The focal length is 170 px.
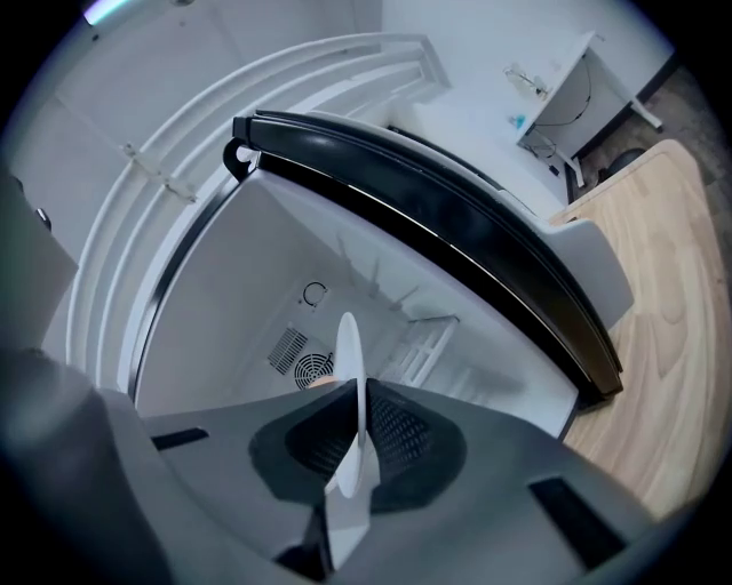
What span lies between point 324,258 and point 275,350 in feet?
0.68

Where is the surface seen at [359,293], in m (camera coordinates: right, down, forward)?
(-0.010, -0.005, 0.308)

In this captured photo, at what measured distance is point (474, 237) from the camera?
0.296 ft

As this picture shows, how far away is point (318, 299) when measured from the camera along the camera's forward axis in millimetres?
322

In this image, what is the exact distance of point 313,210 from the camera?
0.436 feet

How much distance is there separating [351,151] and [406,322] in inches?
10.25

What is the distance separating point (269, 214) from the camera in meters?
0.16

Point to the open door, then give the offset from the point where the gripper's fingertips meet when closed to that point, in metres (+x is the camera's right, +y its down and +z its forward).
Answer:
[458, 229], offset (0.063, -0.093, -0.013)

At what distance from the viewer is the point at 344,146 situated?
0.284 feet

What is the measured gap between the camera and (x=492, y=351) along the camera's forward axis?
0.507ft

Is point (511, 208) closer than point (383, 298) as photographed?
Yes

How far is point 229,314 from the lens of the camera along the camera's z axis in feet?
0.67

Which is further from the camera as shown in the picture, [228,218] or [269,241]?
[269,241]

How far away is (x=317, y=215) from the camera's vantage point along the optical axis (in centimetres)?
13.7

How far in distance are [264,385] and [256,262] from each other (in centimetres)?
24.8

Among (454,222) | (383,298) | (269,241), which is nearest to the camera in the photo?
(454,222)

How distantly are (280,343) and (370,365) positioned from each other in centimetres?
17.5

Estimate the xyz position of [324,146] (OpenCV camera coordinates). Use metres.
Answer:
(-0.027, -0.099, 0.093)

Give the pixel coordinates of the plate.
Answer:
[349,376]
